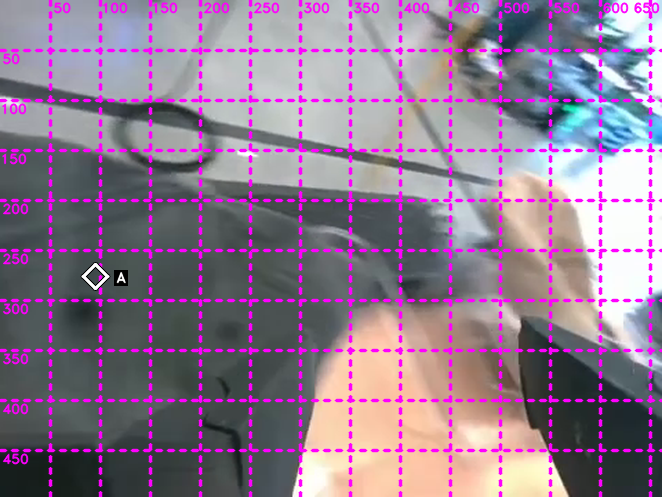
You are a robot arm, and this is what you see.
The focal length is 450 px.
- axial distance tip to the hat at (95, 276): 13.8 centimeters
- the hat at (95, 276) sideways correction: left by 17.0 centimeters
